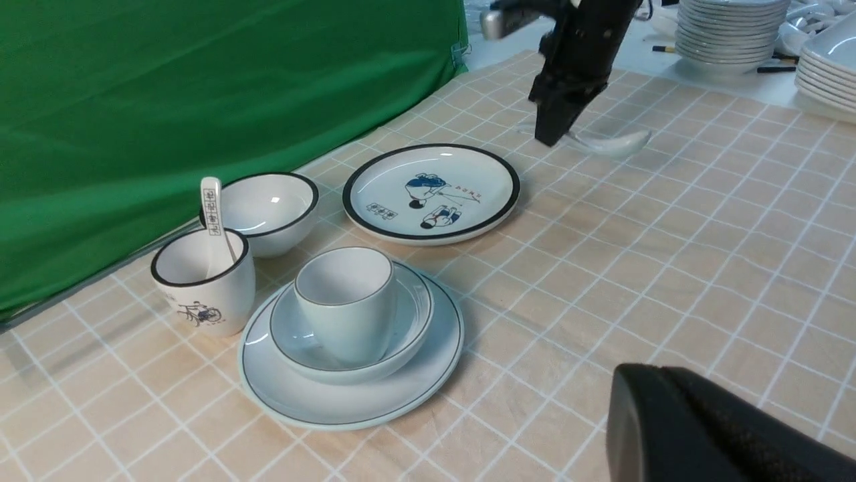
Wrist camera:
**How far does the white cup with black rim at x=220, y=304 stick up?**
76 millimetres

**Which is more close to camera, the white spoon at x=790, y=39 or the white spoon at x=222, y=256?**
the white spoon at x=222, y=256

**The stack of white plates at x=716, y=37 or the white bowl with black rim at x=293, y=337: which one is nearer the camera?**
the white bowl with black rim

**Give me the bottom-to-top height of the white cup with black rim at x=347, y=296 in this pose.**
92 millimetres

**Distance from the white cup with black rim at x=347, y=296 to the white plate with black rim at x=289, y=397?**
85 millimetres

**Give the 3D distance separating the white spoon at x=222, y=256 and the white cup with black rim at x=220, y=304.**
54 millimetres

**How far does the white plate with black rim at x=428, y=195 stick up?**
22 millimetres

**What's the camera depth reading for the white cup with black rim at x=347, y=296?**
450 millimetres

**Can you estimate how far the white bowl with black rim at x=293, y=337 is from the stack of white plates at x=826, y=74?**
698 millimetres

